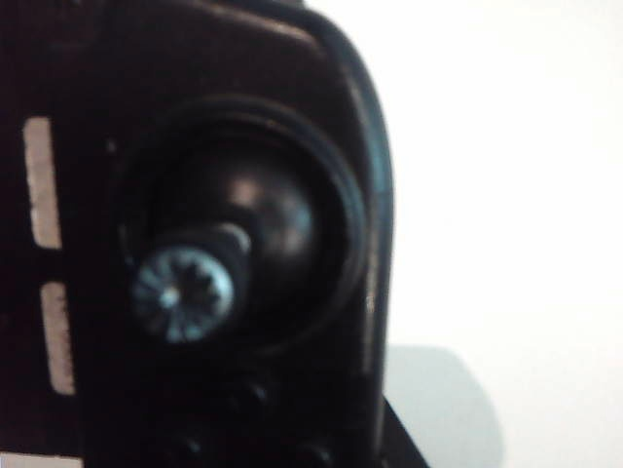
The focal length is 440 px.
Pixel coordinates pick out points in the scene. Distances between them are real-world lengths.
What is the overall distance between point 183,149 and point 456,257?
62 millimetres

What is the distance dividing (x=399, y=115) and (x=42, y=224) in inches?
2.62

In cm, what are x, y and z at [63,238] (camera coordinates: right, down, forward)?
(-3.8, 0.1, 6.6)

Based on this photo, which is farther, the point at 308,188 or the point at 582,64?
the point at 582,64

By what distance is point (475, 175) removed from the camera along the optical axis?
92mm

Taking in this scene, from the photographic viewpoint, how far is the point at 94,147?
6.4 centimetres

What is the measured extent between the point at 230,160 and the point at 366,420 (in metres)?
0.04

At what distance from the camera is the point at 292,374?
6.4cm

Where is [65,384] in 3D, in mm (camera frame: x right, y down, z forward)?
(-42, 26, 75)

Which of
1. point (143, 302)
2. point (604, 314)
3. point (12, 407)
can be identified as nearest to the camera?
point (143, 302)

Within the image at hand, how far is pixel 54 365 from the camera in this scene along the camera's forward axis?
7.5cm

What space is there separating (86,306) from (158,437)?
2.3 centimetres

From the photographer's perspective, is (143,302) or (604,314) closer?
(143,302)

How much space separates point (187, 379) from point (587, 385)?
0.297 ft

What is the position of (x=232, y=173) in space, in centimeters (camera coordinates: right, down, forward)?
(-1.2, -0.8, 6.2)

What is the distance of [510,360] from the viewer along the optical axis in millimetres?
102

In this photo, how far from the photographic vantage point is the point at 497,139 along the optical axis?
0.09 meters

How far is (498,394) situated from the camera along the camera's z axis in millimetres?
104

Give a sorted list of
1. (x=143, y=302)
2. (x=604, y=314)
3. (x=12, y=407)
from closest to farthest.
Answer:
(x=143, y=302) → (x=12, y=407) → (x=604, y=314)

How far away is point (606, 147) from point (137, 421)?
9.9cm

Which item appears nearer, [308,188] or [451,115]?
[308,188]

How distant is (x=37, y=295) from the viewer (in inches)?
2.83

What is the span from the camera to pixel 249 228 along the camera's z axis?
61 millimetres
